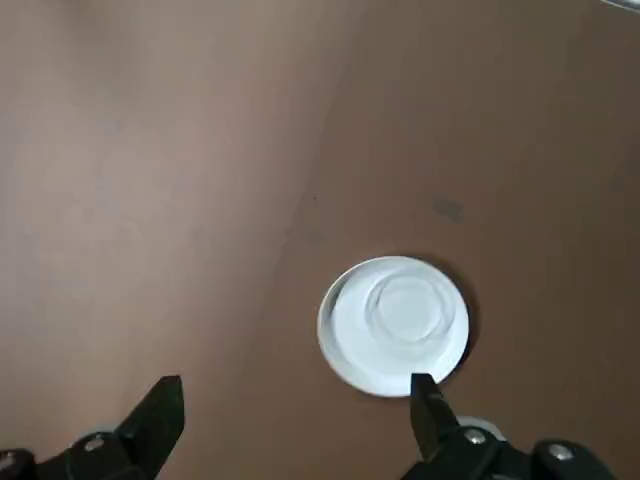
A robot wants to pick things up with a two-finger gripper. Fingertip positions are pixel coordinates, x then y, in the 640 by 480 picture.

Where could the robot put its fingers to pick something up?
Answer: [[347, 253], [367, 282]]

